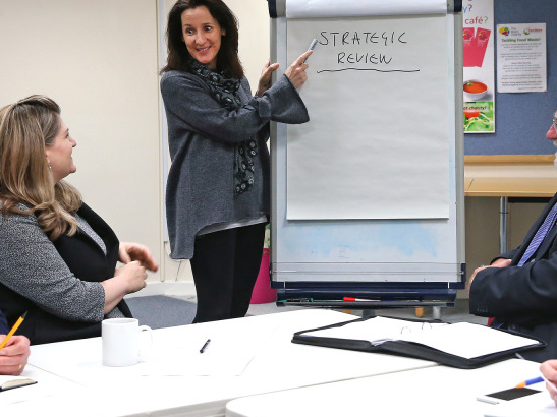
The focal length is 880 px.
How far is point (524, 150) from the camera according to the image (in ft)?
17.4

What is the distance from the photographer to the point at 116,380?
1.64 m

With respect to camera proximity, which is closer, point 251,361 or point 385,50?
point 251,361

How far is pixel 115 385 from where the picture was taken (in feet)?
5.25

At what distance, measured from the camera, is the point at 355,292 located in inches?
112

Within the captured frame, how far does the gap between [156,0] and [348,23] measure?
3023 mm

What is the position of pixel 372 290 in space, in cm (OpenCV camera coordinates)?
(31, 27, 286)

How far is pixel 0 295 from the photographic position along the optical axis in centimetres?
230

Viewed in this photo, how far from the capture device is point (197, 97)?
291cm

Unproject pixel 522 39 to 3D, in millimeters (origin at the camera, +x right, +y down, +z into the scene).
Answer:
(1491, -1034, 5264)

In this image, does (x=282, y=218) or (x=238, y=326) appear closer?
(x=238, y=326)

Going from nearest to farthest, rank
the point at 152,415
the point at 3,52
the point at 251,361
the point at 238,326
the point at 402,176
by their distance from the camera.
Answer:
the point at 152,415, the point at 251,361, the point at 238,326, the point at 402,176, the point at 3,52

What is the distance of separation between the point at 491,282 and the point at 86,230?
111cm

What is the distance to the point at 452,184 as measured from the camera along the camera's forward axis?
9.23ft

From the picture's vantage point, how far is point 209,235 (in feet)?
9.62

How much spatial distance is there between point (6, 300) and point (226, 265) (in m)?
0.82

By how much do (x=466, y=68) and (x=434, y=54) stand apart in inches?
104

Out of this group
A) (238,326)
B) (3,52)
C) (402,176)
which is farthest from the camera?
(3,52)

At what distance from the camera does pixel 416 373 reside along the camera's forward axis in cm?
166

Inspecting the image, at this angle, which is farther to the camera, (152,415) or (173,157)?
(173,157)

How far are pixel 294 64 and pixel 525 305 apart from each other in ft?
3.71

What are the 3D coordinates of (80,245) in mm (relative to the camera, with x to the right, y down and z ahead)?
(-538, 101, 2414)

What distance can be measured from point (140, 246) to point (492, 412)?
153cm
